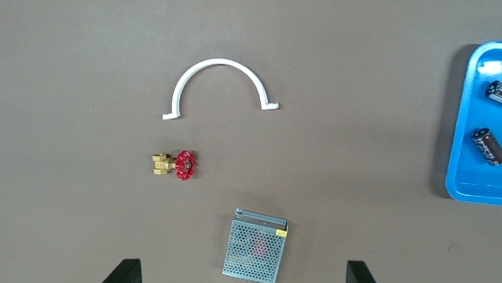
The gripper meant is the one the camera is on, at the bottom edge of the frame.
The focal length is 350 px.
Forward gap along the tool axis between gripper tips and the white curved clip at (267, 106)? Answer in m.
Roughly 0.428 m.
How far left or right should I steer the arm to line up with the white curved clip at (267, 106)? Answer in m.
Right by 0.013 m.
Gripper-frame vertical error to the white curved clip at (267, 106)? Answer in m.
Up by 0.095 m.
